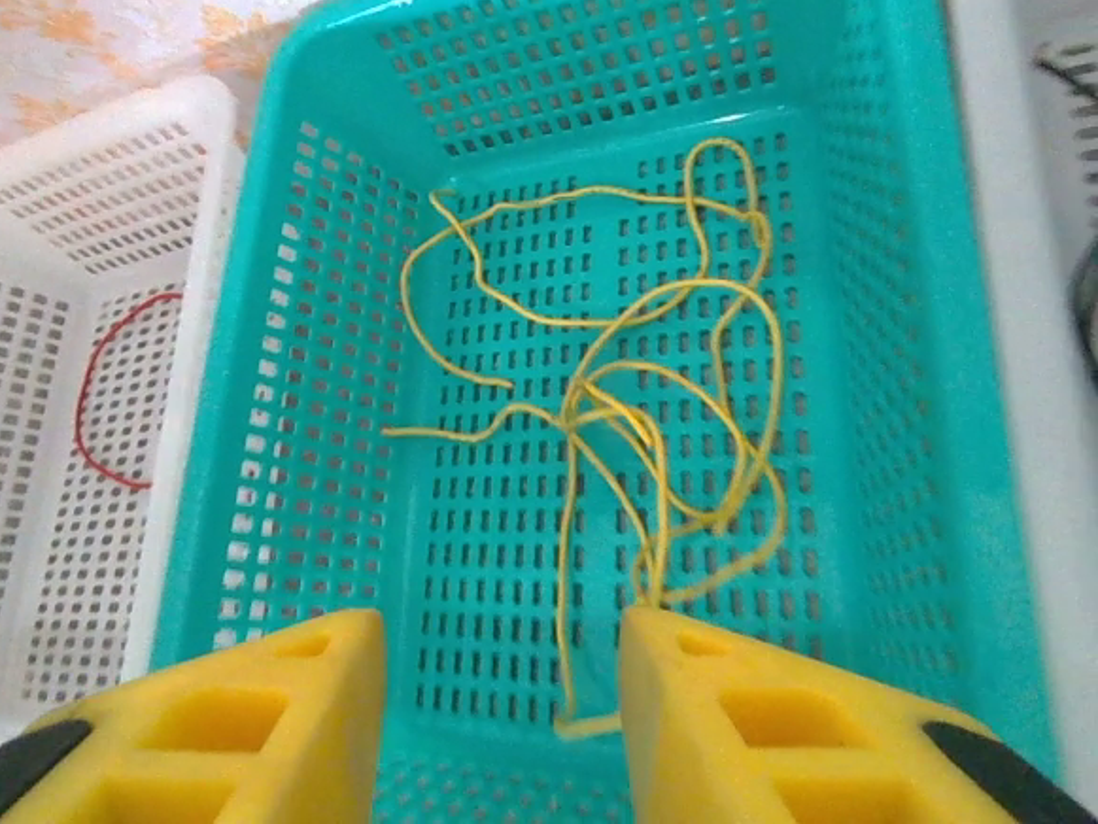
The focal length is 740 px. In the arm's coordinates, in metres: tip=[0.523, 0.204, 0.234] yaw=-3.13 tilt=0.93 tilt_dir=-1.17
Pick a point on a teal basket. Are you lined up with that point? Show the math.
Teal basket: pixel (545, 57)
Where the gripper would land if lowered straight down: (764, 650)
Gap right in the picture ≈ -0.054 m
Gap up in the picture ≈ 0.250 m
Picture right, in the arm's axes = (cos(yaw), sin(yaw)) = (cos(-3.13), sin(-3.13)) = (-1.000, -0.012)
Picture up, in the arm's axes = (-sin(yaw), cos(yaw)) = (0.012, -1.000)
Move = gap right · picture right + gap up · picture up = -0.054 · (-1.000, -0.012) + 0.250 · (0.012, -1.000) = (0.057, -0.249) m
Goal = tip + move = (0.523, 0.204) + (0.057, -0.249) = (0.580, -0.045) m
Distance to move = √(0.057² + (-0.249)²) = 0.255 m
Lined up (within 0.02 m)? 0.255 ≥ 0.02, so no
